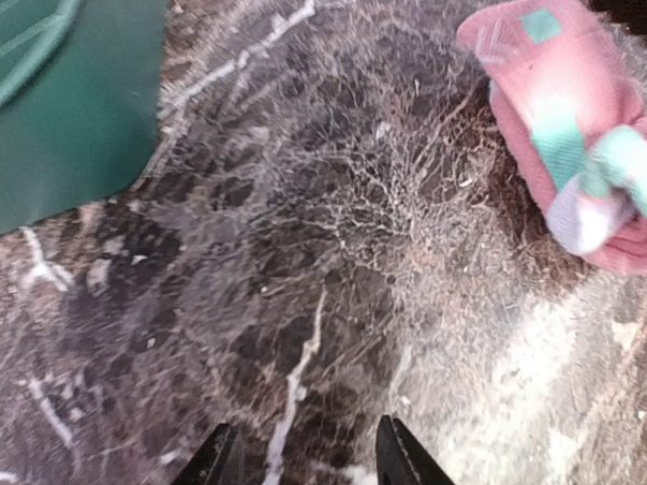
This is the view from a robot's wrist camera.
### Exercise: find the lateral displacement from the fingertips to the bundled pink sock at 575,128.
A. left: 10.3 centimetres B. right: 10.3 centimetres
B

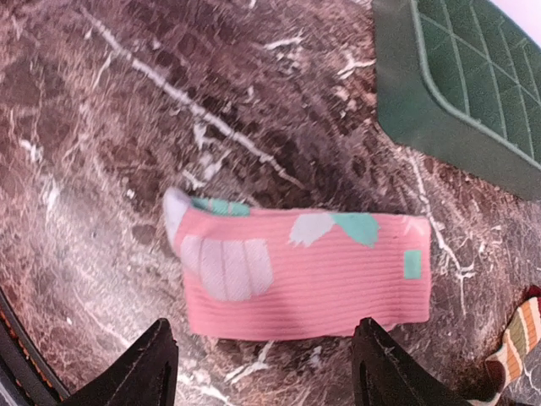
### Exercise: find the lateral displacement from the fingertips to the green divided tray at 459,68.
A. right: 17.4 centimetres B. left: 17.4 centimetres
A

